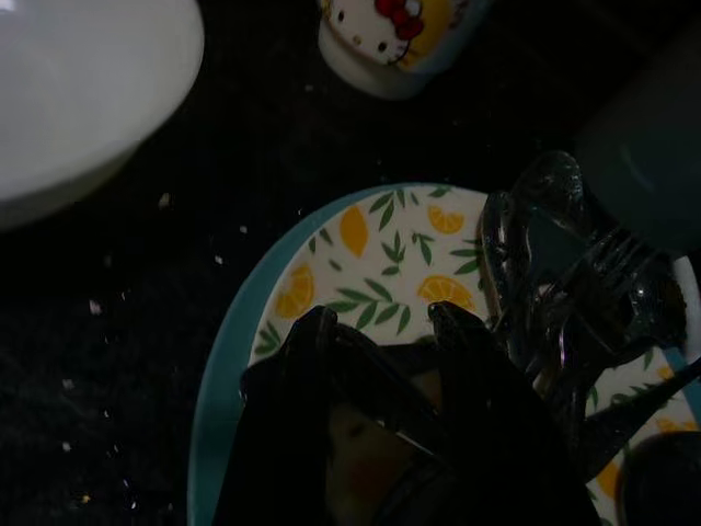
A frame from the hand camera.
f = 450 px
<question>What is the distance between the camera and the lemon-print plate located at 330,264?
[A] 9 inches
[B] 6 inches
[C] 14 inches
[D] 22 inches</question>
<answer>B</answer>
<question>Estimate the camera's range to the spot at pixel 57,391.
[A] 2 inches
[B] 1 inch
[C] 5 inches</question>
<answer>C</answer>
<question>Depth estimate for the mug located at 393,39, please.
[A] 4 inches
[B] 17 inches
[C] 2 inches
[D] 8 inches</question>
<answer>D</answer>
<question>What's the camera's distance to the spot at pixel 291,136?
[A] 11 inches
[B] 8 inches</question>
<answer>B</answer>
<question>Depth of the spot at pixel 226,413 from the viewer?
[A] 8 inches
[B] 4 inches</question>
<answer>B</answer>
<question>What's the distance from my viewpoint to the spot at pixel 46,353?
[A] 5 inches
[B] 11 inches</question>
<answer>A</answer>
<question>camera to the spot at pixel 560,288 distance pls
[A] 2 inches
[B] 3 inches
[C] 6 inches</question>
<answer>C</answer>
